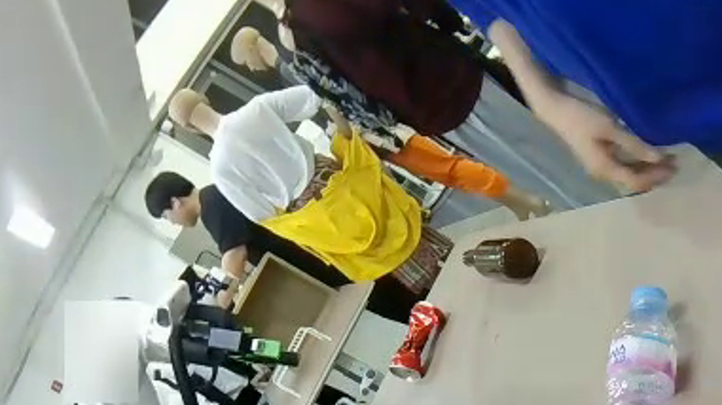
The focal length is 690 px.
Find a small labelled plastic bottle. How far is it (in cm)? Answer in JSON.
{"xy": [643, 358], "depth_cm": 49.7}
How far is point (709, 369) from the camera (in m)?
0.48
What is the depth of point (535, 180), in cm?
247.0
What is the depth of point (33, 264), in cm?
434.3
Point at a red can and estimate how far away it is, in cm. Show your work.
Pixel: (429, 320)
Endpoints: (404, 377), (432, 305)
Size in the image = √((432 - 404)² + (377 - 305)²) = 77 px
True size ≈ 12.3 cm
Distance = focal length × true size / size in the image = 690 × 12.3 / 77 = 110.2 cm
